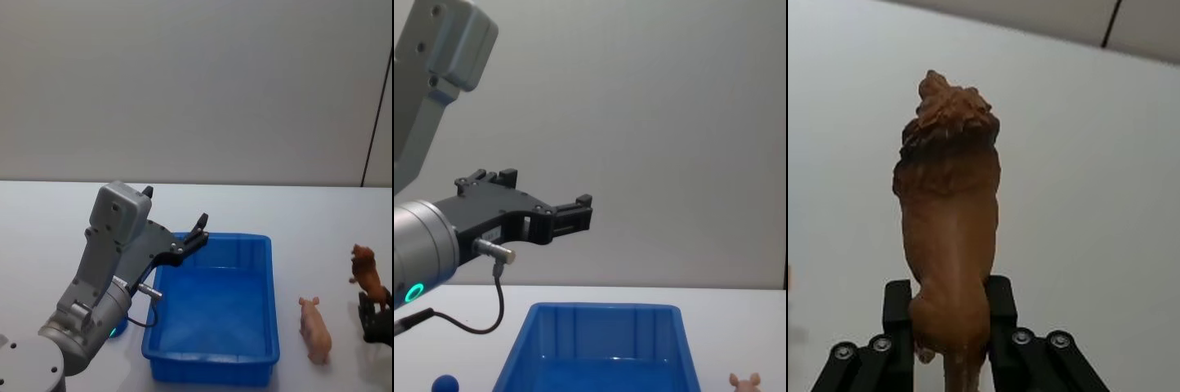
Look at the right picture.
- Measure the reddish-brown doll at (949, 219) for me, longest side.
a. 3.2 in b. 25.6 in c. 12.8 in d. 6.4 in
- a. 3.2 in
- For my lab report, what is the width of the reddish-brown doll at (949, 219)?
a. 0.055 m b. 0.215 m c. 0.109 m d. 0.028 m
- d. 0.028 m
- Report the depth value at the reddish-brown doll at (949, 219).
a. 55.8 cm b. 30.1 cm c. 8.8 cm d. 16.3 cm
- d. 16.3 cm
